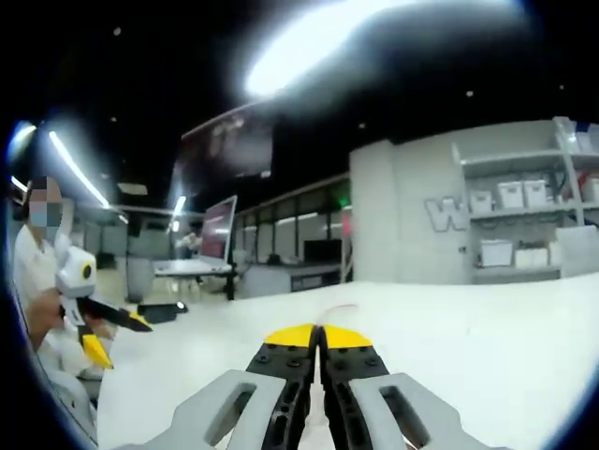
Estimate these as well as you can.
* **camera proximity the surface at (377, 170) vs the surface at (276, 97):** The surface at (276, 97)
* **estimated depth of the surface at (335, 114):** 8.2 feet
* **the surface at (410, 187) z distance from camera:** 8.4 feet
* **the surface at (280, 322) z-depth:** 1.6 feet
